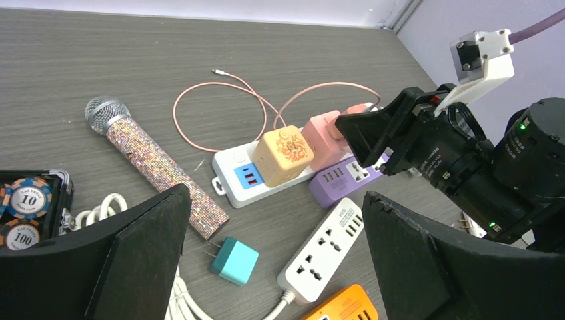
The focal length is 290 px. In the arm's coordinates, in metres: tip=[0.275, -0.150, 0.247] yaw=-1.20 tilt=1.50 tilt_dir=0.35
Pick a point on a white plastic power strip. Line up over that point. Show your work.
White plastic power strip: at (230, 180)
Spot straight below the gripper: (212, 289)
Gap right in the image ≈ 0.001 m
Gap up in the image ≈ 0.126 m
Image right, in the arm's axes = (cos(yaw), sin(yaw)) = (cos(-1.20), sin(-1.20)) = (0.362, -0.932)
Image up, in the arm's axes = (-sin(yaw), cos(yaw)) = (0.932, 0.362)
Move = gap right · image right + gap up · image up = 0.001 · (0.362, -0.932) + 0.126 · (0.932, 0.362) = (0.118, 0.045) m
New position = tip + move = (0.275, -0.150) + (0.118, 0.045) = (0.393, -0.105) m
Distance to move = √(0.118² + 0.045²) = 0.126 m
Already lined up (within 0.02 m)? 0.126 ≥ 0.02, so no
